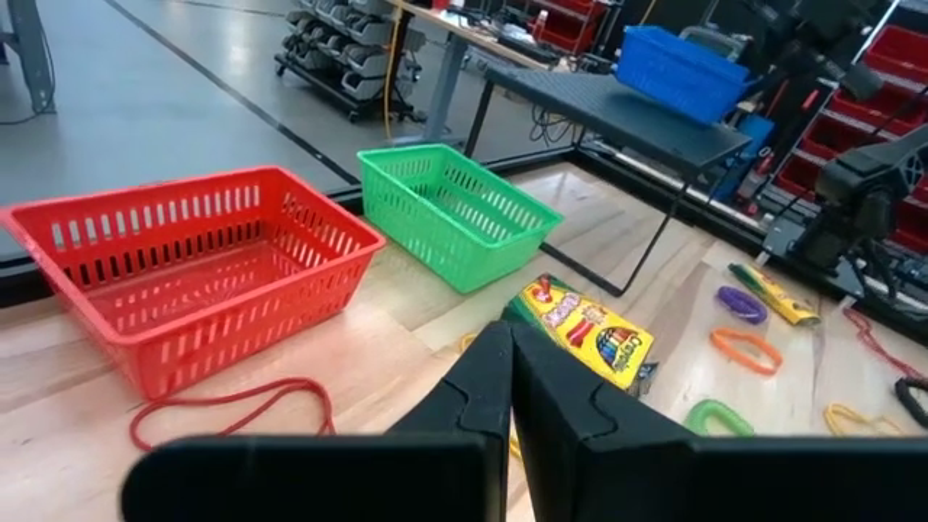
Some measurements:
Prompt: To slide the red basket @ [190, 268] away from the centre of the photo, which side of it should I push, right or left?
Response: right

Prompt: Which side edge of the frame is the red basket @ [190, 268] closest to: right or left?
Response: left

